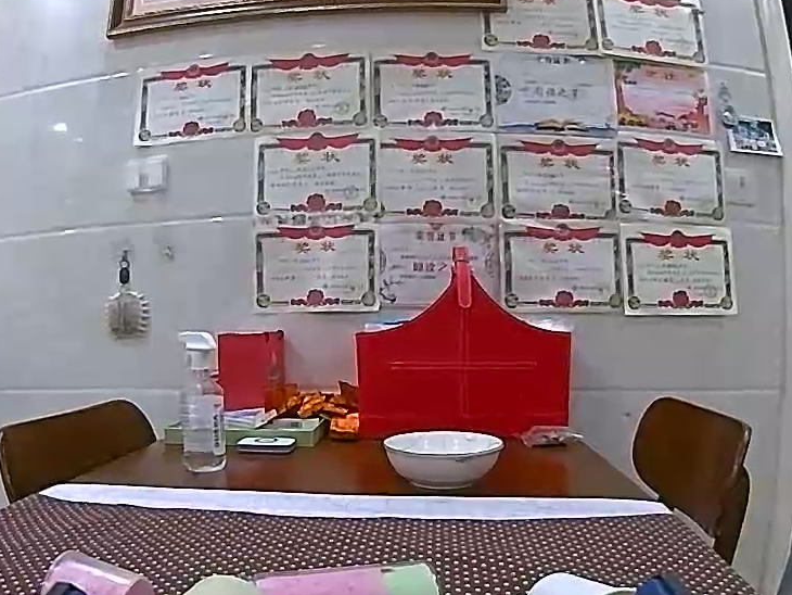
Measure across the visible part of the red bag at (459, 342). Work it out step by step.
True span ≈ 41.0 cm
Edges: (355, 344), (571, 341)
Apparent span = √((571 − 355)² + (344 − 341)²) = 216 px
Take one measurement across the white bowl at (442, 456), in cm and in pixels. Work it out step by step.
True span ≈ 14.6 cm
Edges: (388, 460), (496, 460)
Apparent span = 496 − 388 = 108 px
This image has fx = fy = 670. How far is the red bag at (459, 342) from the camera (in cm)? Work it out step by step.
Depth = focal length × true span ÷ apparent span = 670 × 41.0 ÷ 216 = 127.2 cm
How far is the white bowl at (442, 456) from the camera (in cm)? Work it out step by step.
Depth = focal length × true span ÷ apparent span = 670 × 14.6 ÷ 108 = 90.6 cm
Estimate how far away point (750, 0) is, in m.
1.267
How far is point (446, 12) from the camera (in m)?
1.357
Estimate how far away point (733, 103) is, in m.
1.310
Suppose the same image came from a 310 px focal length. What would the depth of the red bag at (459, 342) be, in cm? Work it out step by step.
Depth = focal length × true span ÷ apparent span = 310 × 41.0 ÷ 216 = 58.8 cm
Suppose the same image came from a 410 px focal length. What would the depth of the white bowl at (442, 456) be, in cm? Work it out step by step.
Depth = focal length × true span ÷ apparent span = 410 × 14.6 ÷ 108 = 55.4 cm
